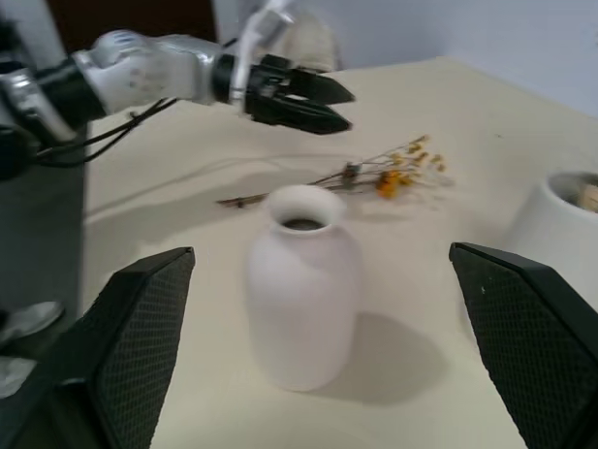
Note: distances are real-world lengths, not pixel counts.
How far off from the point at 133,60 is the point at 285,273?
246 mm

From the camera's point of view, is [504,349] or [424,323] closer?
[504,349]

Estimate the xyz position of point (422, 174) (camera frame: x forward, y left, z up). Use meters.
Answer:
(0.494, -0.158, 0.065)

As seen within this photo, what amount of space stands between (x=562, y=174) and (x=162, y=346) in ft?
0.887

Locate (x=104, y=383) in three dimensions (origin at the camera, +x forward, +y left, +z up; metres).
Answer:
(0.056, 0.029, -0.024)

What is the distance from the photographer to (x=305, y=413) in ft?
0.851

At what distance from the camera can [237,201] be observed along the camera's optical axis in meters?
0.437

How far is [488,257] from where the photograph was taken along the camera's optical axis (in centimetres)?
8.7

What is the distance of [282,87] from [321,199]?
0.171m

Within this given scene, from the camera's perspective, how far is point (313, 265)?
20.9cm

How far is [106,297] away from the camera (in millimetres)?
68

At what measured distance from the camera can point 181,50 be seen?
347 millimetres

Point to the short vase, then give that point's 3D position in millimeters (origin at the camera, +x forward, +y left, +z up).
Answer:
(305, 293), at (215, -4, -38)

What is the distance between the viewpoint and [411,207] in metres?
0.441

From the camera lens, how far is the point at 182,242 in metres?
0.390

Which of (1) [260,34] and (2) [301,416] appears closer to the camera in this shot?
(2) [301,416]

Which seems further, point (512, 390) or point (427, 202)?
point (427, 202)

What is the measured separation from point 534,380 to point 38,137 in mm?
384
